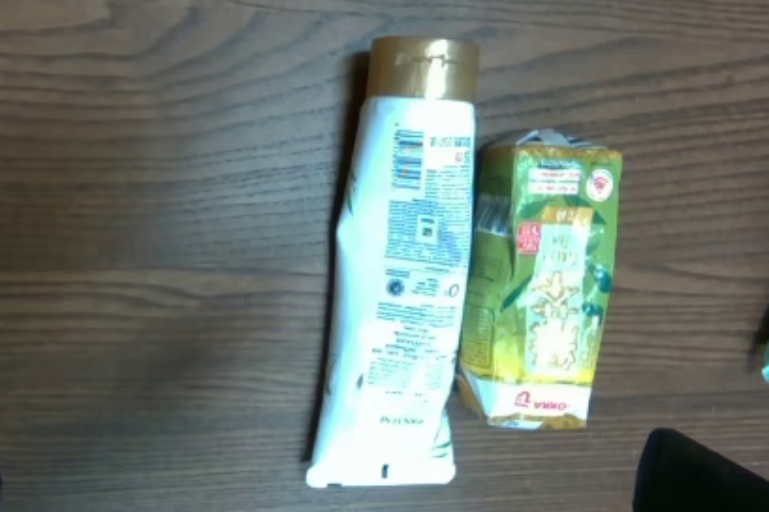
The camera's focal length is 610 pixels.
1. In top-left-origin pixel coordinates, would checking whether the y of the tube at pixel x=403, y=253 is below the y of the white barcode at pixel x=407, y=153 numerically return true?
A: yes
B: no
B
2. If I tell someone standing where the camera is to look left of the white barcode at pixel x=407, y=153 to find the packet at pixel x=540, y=281, is that correct advice?
A: yes
B: no
B
3. In a frame centered on the white barcode at pixel x=407, y=153 with image x pointing right, is the x coordinate of the packet at pixel x=540, y=281 negative or positive?
A: positive
B: negative
A
